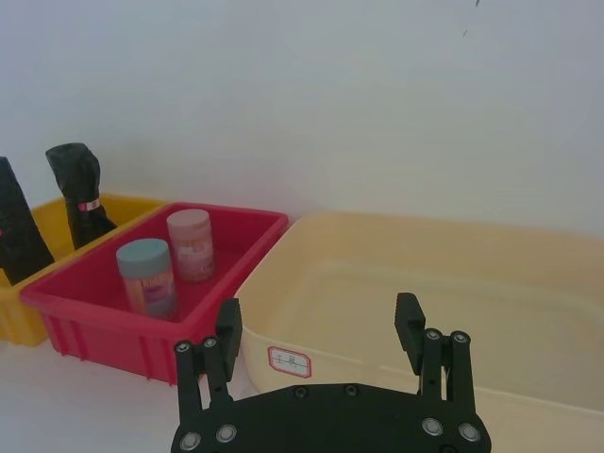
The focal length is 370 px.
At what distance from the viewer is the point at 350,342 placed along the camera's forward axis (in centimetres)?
36.8

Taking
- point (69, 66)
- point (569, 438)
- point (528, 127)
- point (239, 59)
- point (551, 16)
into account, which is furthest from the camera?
point (69, 66)

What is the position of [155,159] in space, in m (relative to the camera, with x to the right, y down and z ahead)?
(-0.211, -0.095, 0.526)

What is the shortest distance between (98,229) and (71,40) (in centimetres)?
25.6

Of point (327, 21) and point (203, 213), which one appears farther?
point (203, 213)

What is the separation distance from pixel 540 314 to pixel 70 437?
0.451 meters

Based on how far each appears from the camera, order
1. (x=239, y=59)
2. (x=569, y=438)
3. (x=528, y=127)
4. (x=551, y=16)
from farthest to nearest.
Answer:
1. (x=239, y=59)
2. (x=528, y=127)
3. (x=551, y=16)
4. (x=569, y=438)

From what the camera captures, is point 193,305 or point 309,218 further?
point 309,218

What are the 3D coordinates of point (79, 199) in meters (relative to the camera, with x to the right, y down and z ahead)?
(-0.277, -0.033, 0.455)

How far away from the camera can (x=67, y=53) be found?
49.7 centimetres

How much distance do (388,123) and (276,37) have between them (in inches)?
6.21

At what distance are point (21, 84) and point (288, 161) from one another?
0.422 metres

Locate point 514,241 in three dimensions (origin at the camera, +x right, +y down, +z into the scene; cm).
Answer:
(23.9, 1.7, 41.6)

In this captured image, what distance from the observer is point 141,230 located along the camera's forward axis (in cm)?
45.9

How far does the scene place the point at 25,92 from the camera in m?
0.544

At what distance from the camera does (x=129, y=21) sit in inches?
17.89

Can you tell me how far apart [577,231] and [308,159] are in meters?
0.313

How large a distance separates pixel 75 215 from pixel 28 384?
0.214m

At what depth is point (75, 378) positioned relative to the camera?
324mm

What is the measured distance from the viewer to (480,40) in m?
0.361

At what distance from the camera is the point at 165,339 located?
283 millimetres

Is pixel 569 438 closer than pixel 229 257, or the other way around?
pixel 569 438

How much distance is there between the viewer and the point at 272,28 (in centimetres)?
41.1
